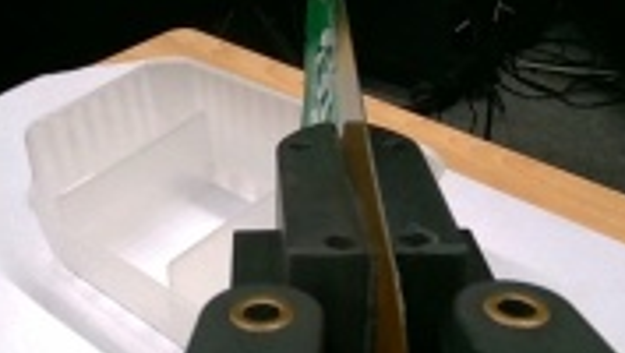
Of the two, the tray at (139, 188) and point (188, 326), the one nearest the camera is point (188, 326).
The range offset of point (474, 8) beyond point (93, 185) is 145.1 centimetres.
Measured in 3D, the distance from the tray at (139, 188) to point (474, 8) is 156.9 centimetres.
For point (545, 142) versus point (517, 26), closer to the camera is point (545, 142).
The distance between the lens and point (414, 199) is 9.0 centimetres.
